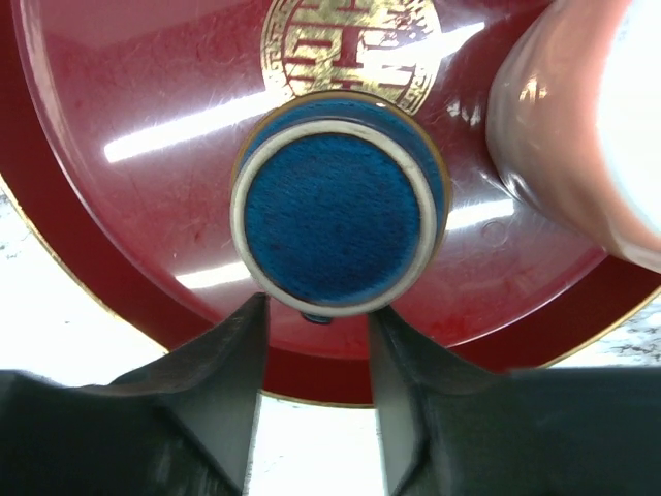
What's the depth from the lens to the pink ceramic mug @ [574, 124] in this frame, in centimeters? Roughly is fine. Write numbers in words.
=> Eight centimetres
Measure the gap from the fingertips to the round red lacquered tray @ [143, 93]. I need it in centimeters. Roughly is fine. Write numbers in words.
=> Twelve centimetres
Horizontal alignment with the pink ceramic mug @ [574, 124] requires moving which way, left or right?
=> Right
